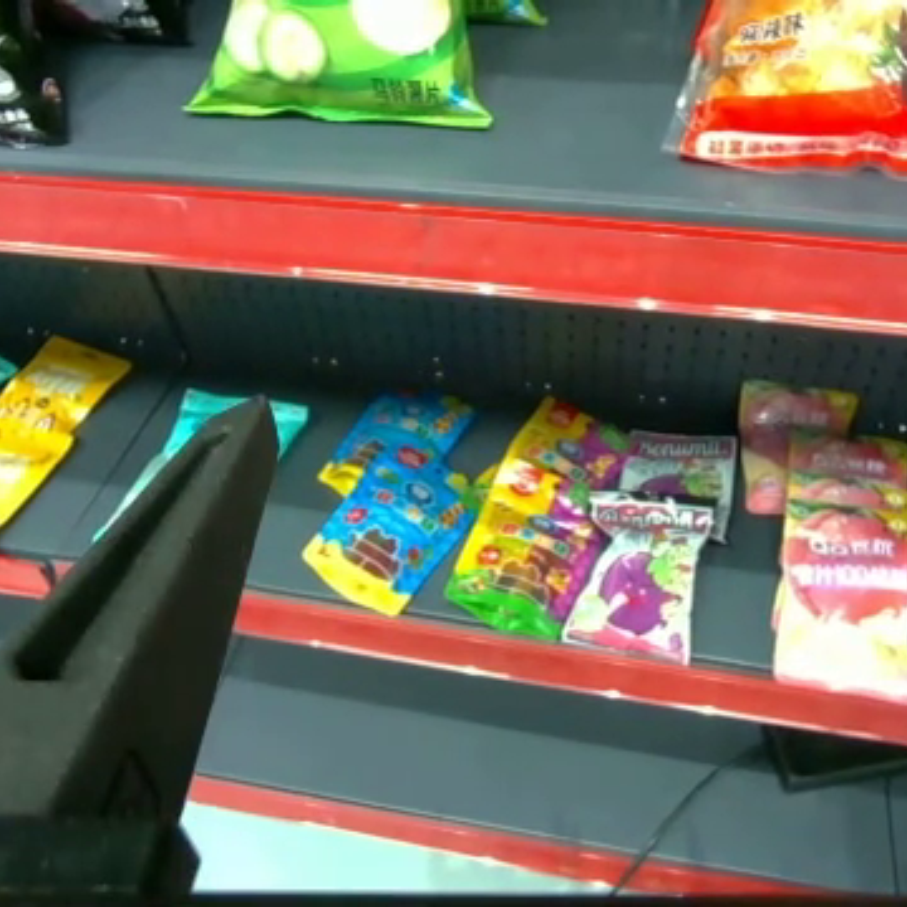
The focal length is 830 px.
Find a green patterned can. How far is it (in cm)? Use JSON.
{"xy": [323, 59], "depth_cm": 43.0}
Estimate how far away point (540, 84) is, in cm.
48.3
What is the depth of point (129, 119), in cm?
46.8
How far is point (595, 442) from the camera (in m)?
0.833
